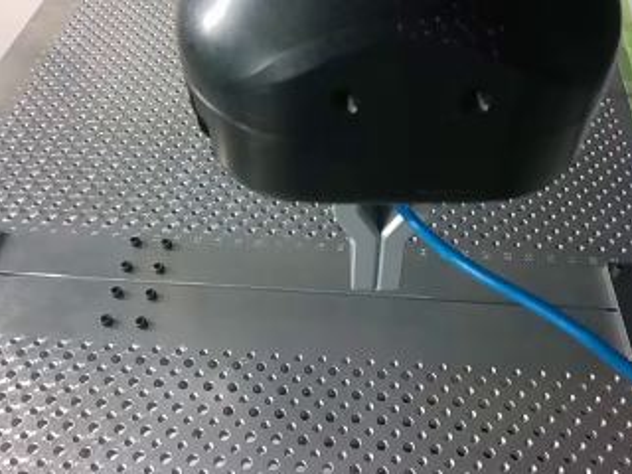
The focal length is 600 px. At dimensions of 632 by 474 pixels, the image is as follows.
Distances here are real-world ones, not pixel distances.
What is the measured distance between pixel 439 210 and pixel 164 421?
332mm

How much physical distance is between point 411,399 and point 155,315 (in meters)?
0.23

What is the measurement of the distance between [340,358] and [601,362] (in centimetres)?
21.8

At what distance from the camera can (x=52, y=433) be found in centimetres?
46.0

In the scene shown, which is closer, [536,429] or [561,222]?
[536,429]

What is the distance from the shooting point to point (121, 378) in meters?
0.49

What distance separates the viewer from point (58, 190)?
2.080 ft

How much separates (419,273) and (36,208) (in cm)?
39.0

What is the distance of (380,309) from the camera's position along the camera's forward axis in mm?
532

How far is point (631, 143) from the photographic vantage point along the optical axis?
26.79 inches

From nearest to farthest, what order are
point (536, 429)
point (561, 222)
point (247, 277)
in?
1. point (536, 429)
2. point (247, 277)
3. point (561, 222)

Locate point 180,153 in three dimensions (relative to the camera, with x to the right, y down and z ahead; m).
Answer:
(-0.150, -0.093, 0.673)

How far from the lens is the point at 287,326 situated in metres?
0.52

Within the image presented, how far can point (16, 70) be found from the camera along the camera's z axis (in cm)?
78.1

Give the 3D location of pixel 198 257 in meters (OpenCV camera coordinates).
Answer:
(-0.112, 0.020, 0.573)

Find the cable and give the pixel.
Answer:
(555, 320)

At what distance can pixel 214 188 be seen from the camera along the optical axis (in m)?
0.64

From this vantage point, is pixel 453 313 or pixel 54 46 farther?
pixel 54 46
